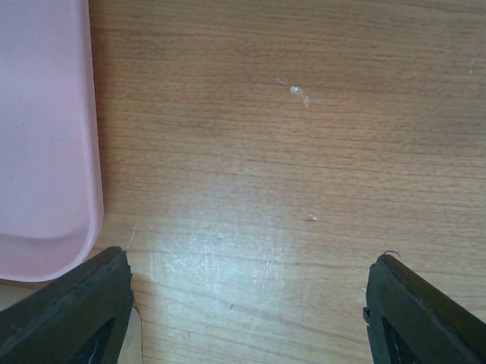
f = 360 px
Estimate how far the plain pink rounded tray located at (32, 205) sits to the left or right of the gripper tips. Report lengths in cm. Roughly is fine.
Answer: Left 9 centimeters.
